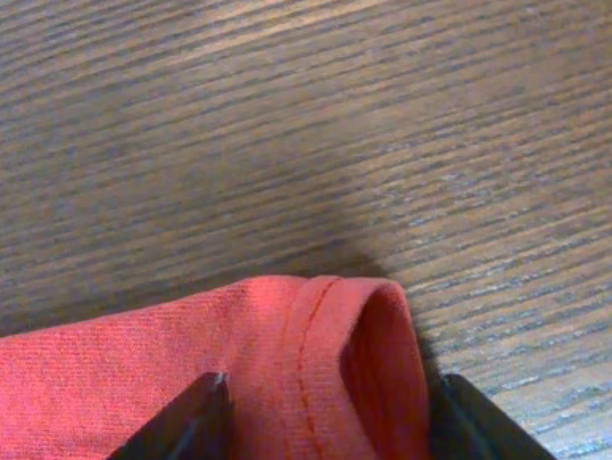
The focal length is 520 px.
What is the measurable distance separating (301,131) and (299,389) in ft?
0.16

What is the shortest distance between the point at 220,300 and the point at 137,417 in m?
0.03

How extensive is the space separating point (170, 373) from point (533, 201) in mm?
77

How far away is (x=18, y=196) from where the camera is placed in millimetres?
108

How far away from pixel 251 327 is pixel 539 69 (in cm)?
7.8

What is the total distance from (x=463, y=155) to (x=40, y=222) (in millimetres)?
87

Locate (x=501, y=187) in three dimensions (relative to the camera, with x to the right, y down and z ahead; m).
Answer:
(0.039, -0.009, 0.101)

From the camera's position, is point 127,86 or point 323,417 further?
point 127,86

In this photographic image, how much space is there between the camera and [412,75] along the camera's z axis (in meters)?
0.10

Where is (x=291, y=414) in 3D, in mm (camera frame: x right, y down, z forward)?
(-2, 31, 89)

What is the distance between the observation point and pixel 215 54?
0.11 meters

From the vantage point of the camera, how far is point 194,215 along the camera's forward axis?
0.345 ft

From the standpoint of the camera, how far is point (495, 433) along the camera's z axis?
0.07 meters

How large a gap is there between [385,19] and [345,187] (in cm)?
3.7

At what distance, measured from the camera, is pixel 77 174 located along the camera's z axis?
0.11 meters

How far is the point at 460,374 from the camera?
3.85 inches

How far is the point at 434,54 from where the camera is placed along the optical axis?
4.14 inches

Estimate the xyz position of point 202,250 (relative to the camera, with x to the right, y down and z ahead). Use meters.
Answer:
(-0.020, 0.004, 0.104)

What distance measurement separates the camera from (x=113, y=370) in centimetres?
9.8
